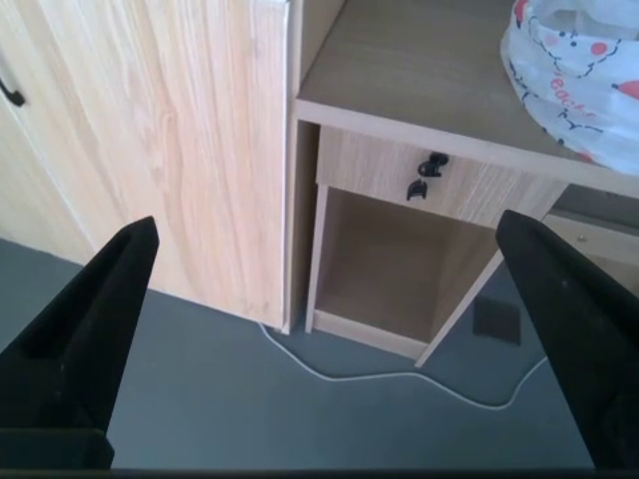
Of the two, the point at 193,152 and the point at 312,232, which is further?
the point at 312,232

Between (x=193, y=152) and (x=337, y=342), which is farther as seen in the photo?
(x=337, y=342)

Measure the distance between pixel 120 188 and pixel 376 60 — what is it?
0.463m

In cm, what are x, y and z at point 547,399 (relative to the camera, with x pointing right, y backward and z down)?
(53.6, -107.9, 38.0)

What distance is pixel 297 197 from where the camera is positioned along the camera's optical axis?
0.674 metres

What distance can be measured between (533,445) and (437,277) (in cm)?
42.2

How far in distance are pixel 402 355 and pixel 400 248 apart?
26.0cm

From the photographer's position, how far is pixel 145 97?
56.3cm

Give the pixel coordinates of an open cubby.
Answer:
[393,266]

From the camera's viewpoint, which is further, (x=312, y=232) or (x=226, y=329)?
(x=226, y=329)

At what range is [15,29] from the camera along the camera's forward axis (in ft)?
1.738

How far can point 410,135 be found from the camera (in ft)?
1.672

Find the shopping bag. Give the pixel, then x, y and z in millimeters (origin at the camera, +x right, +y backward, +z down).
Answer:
(618, 80), at (263, -416, -141)

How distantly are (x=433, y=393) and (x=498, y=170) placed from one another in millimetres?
690

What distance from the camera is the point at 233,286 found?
0.907 meters

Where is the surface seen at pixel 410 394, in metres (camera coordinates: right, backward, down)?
(0.213, -1.050, 0.366)

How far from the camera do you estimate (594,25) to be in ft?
1.962

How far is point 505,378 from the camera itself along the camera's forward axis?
109.7cm

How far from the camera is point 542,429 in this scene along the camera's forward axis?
1039 millimetres
